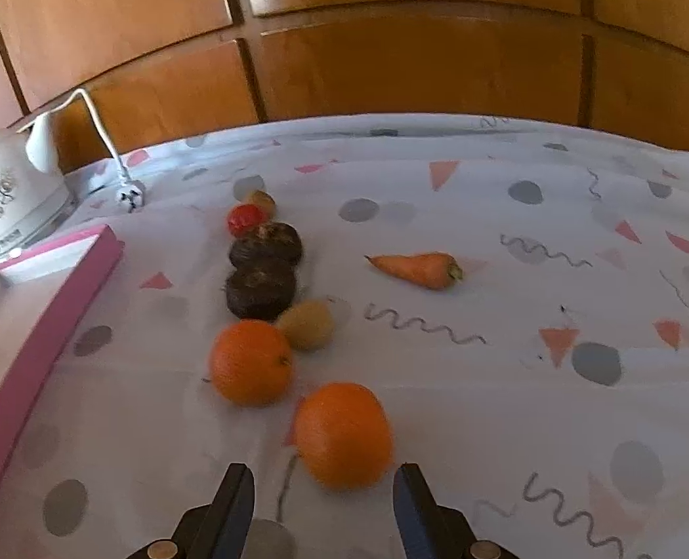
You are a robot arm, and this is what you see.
delta depth the kiwi at (307, 325) vs the point at (613, 451) (cm)? Just the number.
6.1

I'd like the distance from the camera to the point at (530, 188). Give it in cm. Just the number.
30.4

Determine whether the patterned cloth at (594, 367) is positioned farther from the camera than the red fruit at (245, 218).
No

Tell which is farther away: the point at (273, 225) or the point at (115, 520).
point at (273, 225)

Quick one: depth of the carrot at (417, 269) (cm)? Just the number.
23.1

Tell me how far into the scene the point at (538, 252) sits, measured from the camera. Give it in cm. Just the number.
25.3

